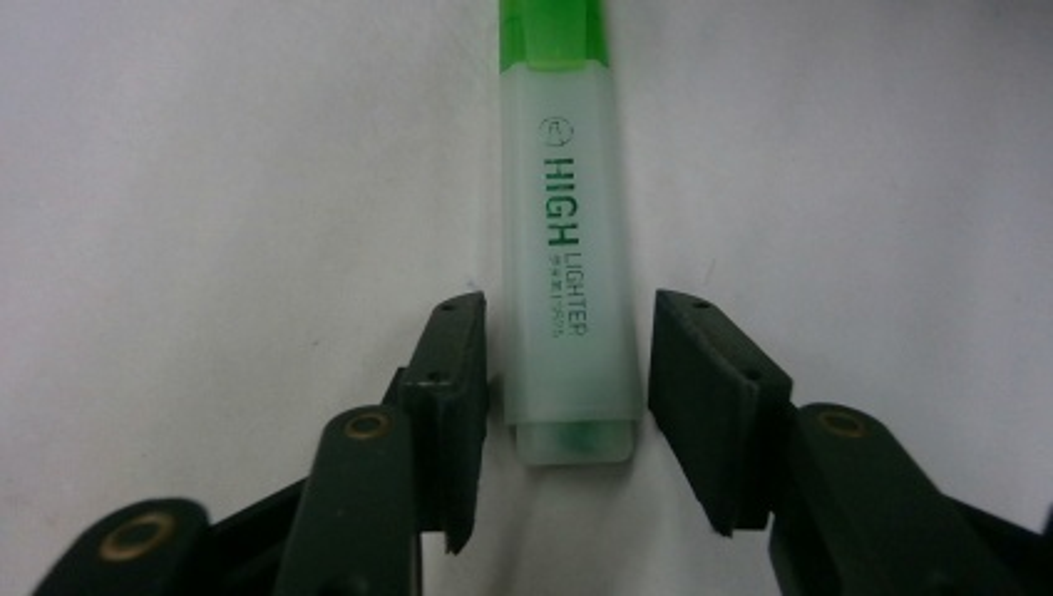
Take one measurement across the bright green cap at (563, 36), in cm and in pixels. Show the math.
True size: about 2.3 cm
Opposite edges: (500, 36), (602, 36)
Size in the image = 602 - 500 = 102 px
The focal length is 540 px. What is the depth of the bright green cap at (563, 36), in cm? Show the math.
Distance from the camera = focal length * true size / size in the image = 540 * 2.3 / 102 = 12.2 cm
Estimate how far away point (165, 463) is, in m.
0.110
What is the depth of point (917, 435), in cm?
11.1
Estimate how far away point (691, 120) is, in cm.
12.9
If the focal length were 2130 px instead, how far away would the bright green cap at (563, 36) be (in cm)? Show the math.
Distance from the camera = focal length * true size / size in the image = 2130 * 2.3 / 102 = 48.0 cm
